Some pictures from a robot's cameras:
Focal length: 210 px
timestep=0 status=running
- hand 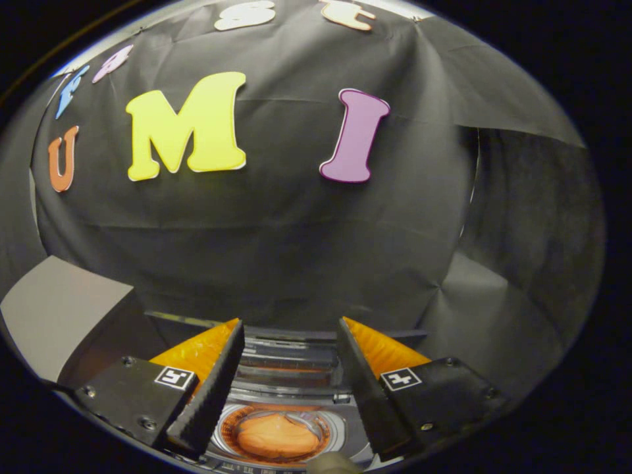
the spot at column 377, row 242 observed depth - 25.4 inches
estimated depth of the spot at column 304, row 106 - 16.6 inches
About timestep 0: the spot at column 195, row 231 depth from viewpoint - 21.4 inches
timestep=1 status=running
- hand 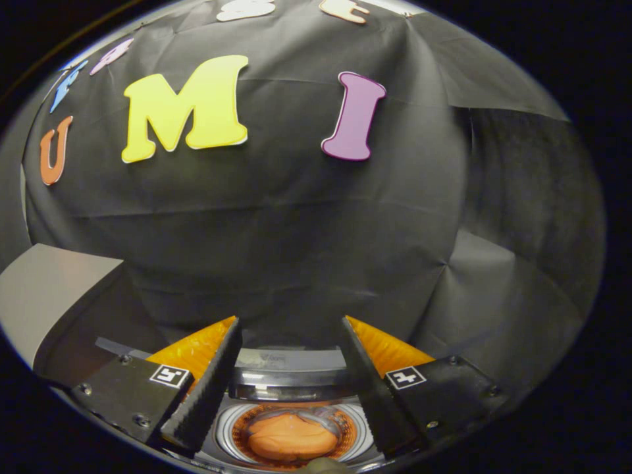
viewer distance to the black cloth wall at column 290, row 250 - 25.3 inches
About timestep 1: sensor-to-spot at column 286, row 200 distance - 21.8 inches
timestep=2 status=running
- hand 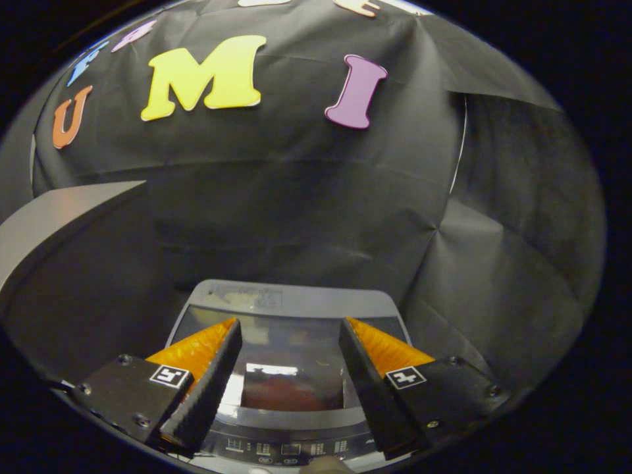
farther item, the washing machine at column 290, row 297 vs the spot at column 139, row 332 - The washing machine at column 290, row 297
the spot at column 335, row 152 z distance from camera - 23.3 inches
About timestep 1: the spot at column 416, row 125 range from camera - 18.9 inches
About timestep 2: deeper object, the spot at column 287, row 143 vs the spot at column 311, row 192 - The spot at column 311, row 192
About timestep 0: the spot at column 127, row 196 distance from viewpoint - 17.0 inches
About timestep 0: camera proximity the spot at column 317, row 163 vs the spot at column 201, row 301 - The spot at column 317, row 163
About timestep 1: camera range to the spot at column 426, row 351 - 22.6 inches
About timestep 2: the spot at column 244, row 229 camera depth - 27.7 inches
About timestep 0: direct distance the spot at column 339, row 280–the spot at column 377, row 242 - 8.3 inches
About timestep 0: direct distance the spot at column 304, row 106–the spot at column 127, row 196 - 23.1 inches
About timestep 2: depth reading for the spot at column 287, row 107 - 18.5 inches
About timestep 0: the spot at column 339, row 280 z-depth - 28.7 inches
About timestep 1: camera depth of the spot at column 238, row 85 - 13.7 inches
